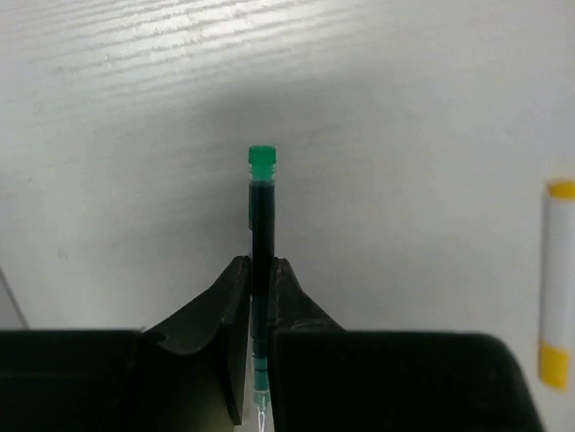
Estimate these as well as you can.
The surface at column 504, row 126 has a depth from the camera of 18 centimetres.
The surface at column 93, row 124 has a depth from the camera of 16 centimetres.
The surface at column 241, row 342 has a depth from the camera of 9 centimetres.
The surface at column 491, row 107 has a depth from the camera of 17 centimetres.
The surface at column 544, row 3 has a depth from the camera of 16 centimetres.
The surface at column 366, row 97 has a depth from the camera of 16 centimetres.
